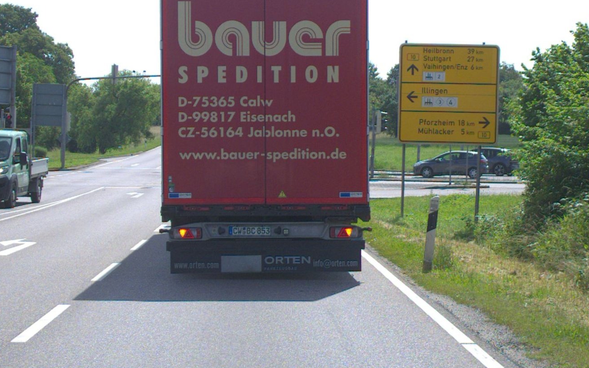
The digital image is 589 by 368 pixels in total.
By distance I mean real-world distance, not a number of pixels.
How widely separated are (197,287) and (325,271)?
168 centimetres

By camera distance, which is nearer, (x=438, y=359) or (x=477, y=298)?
(x=438, y=359)

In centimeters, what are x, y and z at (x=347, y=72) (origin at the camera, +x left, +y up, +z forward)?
(-63, 133, 1852)

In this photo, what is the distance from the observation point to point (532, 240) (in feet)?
91.2

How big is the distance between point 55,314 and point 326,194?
15.7 ft

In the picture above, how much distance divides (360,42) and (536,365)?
7637 millimetres

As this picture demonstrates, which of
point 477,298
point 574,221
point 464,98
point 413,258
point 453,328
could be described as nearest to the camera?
point 453,328

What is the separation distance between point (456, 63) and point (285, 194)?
21138mm

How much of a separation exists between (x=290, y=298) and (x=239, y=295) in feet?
2.16

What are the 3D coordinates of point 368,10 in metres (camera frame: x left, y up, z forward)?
(-0.89, 2.06, 18.49)

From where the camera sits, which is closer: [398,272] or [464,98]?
[398,272]

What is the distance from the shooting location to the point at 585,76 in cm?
3465

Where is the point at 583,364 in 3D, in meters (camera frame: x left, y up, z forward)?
(-2.14, -1.33, 11.45)

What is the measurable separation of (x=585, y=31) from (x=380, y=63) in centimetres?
1809

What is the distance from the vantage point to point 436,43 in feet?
128

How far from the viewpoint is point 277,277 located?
63.3 ft

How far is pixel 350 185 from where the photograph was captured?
1855cm

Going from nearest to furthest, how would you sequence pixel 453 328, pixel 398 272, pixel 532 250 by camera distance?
1. pixel 453 328
2. pixel 398 272
3. pixel 532 250

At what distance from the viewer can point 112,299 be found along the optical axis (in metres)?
16.4

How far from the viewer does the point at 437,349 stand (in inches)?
483

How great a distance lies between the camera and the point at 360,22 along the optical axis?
60.7 feet

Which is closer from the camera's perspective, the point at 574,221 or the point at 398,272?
the point at 398,272

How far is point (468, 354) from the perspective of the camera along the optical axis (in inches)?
473
